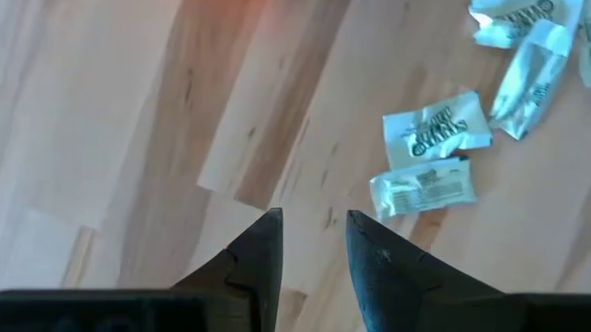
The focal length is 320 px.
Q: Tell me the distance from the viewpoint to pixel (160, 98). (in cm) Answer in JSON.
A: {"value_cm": 18.5}
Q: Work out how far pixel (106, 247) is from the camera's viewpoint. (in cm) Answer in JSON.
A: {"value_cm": 19.1}
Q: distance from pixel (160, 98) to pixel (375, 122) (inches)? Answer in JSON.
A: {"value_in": 5.0}
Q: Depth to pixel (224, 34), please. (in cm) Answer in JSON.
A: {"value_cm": 18.3}
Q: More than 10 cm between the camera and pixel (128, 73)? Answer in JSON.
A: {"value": true}
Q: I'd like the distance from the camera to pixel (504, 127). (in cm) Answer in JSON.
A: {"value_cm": 19.4}
